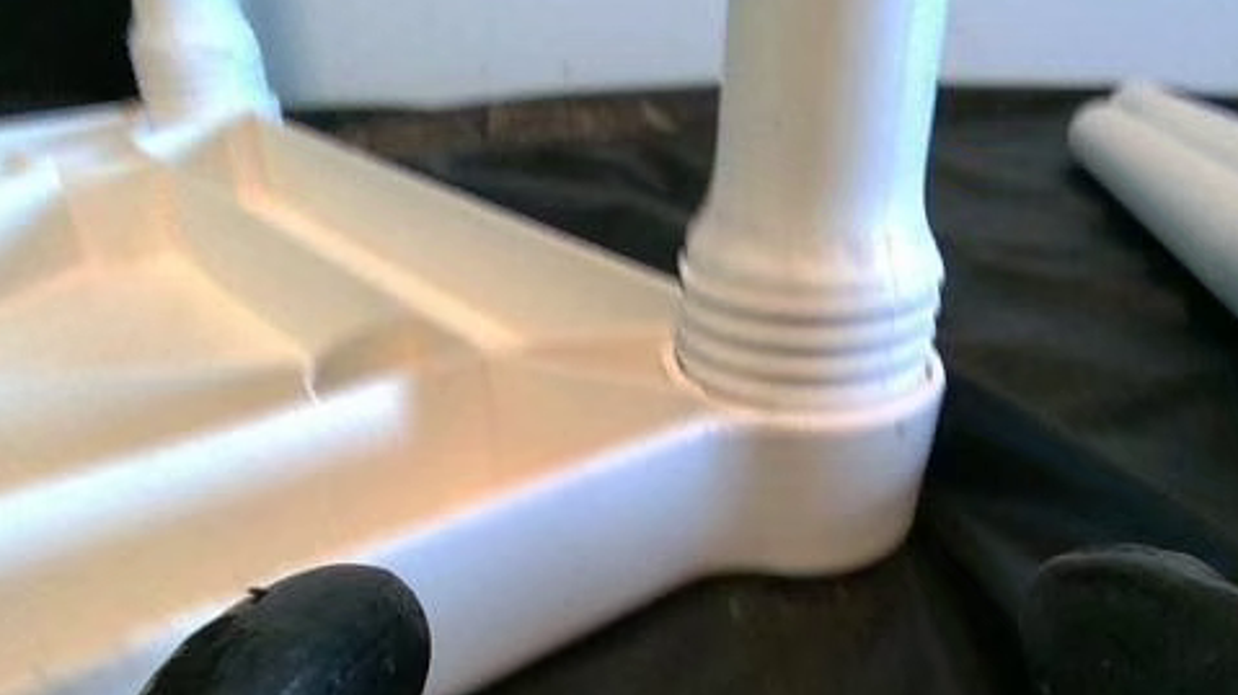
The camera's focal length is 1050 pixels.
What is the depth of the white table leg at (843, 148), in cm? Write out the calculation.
Actual span ~ 3.6 cm
Edge pixels: (717, 140), (925, 154)
Apparent span = sqrt((925 - 717)**2 + (154 - 140)**2) = 208 px
Depth = focal length * actual span / apparent span = 1050 * 3.6 / 208 = 18.2 cm
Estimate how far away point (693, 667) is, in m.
0.189
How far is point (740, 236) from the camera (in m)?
0.185
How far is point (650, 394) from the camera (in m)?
0.200
